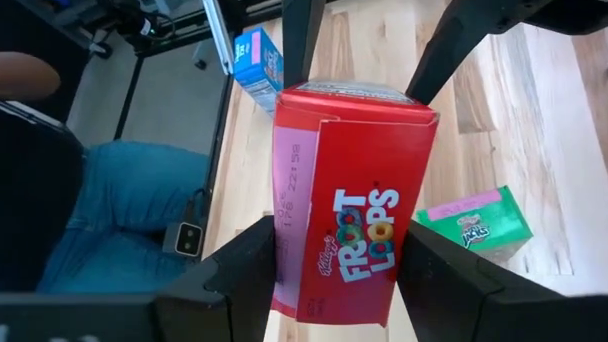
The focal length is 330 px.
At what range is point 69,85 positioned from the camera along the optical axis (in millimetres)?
2524

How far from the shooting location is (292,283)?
0.098 meters

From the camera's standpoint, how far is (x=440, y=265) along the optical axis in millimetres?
71

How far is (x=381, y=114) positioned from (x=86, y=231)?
778 mm

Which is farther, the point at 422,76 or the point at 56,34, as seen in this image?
the point at 56,34

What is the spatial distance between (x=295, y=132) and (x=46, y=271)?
771 mm

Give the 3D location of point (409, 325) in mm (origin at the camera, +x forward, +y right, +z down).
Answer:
(344, 114, 167)

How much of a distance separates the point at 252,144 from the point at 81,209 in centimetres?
43.6

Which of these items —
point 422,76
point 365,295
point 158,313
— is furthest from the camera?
point 422,76

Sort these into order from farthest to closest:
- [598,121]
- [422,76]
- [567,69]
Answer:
[567,69] > [598,121] > [422,76]

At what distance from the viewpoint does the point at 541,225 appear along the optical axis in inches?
12.97

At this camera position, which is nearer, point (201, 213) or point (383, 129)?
point (383, 129)

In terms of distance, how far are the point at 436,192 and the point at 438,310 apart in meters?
0.338

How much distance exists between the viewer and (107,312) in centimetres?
3.4

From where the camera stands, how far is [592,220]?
314 mm

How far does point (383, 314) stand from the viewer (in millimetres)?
103

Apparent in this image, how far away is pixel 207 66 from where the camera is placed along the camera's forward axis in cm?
209.0

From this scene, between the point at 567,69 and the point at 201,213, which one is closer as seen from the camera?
the point at 567,69

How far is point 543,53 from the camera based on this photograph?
1.288 ft

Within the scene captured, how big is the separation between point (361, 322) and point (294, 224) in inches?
1.68

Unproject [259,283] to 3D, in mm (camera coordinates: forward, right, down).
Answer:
(79, -11, 28)

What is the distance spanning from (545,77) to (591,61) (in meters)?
0.046

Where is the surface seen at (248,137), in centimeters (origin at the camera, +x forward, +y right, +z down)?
(53.8, -9.2, -5.6)
